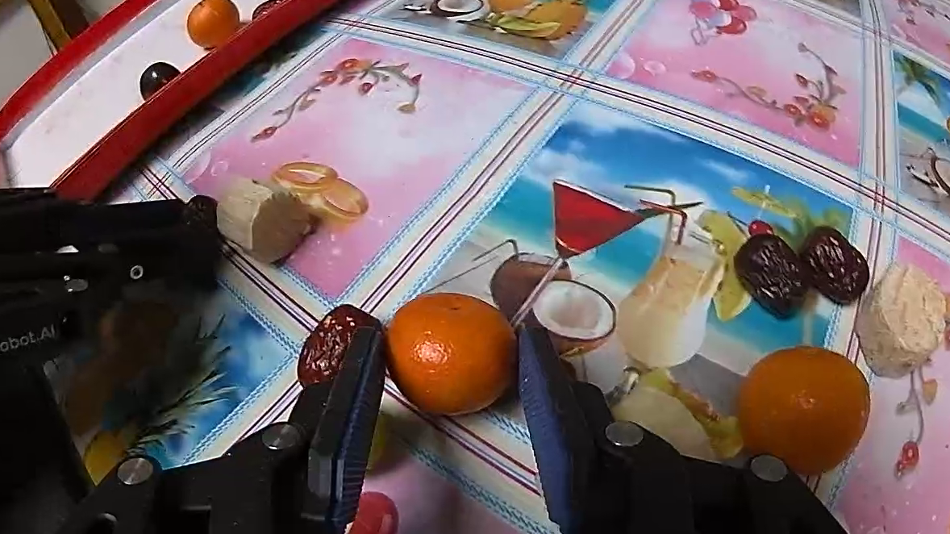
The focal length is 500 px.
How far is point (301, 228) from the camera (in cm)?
17.7
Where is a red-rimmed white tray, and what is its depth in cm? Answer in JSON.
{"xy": [73, 127], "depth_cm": 27.9}
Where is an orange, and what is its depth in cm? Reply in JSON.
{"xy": [450, 342], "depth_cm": 11.5}
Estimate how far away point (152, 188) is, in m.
0.23
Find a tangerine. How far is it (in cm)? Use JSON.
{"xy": [213, 22], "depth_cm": 28.1}
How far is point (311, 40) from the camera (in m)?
0.29
